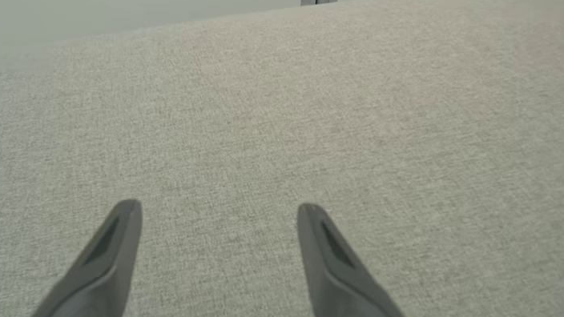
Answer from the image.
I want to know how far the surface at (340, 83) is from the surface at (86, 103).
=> My estimate is 166 mm.
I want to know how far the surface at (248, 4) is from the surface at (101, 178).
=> My estimate is 636 mm.
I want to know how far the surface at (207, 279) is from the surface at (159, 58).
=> My estimate is 206 mm.
